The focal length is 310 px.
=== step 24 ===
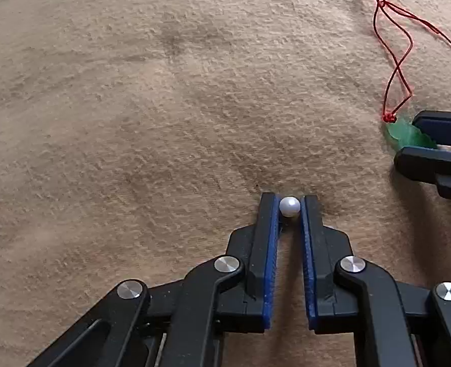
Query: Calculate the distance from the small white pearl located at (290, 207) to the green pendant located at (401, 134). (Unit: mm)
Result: 63
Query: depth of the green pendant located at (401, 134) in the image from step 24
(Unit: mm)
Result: 124
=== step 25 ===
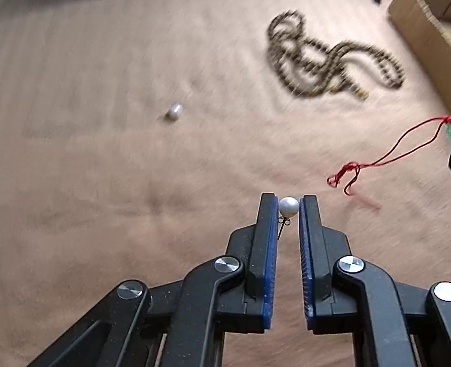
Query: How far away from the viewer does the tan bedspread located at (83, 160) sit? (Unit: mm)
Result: 219
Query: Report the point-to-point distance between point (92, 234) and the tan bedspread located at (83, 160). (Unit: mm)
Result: 56
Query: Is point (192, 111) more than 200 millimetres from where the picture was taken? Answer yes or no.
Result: yes
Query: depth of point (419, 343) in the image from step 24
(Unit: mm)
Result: 65
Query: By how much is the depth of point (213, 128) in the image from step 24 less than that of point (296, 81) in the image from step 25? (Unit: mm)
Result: 142
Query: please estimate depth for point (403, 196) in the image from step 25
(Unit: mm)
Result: 234
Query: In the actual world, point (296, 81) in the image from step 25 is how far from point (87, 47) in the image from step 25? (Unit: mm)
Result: 201
